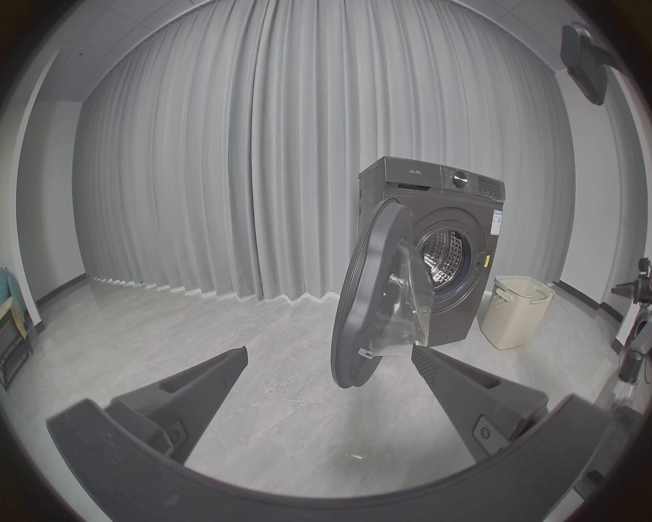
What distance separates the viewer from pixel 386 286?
29.8cm

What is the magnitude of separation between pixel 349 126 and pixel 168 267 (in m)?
1.78

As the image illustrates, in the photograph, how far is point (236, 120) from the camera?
86.6 centimetres

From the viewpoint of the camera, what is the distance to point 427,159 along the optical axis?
0.93 meters

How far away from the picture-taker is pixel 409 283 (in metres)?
0.31

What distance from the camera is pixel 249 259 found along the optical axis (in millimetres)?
1190

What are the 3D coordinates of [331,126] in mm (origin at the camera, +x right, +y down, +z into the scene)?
(40, -817, 911)

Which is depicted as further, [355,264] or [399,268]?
[399,268]

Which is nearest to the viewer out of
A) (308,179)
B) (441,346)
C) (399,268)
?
(399,268)

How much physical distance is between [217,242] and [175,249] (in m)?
0.44

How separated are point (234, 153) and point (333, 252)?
0.93 metres

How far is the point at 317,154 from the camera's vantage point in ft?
3.10

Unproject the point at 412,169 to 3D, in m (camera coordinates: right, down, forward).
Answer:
(0.293, -0.305, 0.509)

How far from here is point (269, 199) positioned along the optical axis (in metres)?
1.07

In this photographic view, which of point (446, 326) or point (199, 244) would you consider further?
point (199, 244)

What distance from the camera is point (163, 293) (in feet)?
4.15

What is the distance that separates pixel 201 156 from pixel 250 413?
1.47m

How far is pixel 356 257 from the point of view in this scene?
249mm

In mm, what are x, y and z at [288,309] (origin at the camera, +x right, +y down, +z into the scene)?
(-246, 329, 1168)

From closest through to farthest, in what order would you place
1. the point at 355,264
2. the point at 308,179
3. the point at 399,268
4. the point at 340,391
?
the point at 355,264 < the point at 399,268 < the point at 340,391 < the point at 308,179

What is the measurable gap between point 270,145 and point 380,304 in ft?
3.66

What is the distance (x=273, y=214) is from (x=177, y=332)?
3.219ft

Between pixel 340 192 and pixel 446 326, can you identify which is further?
pixel 340 192
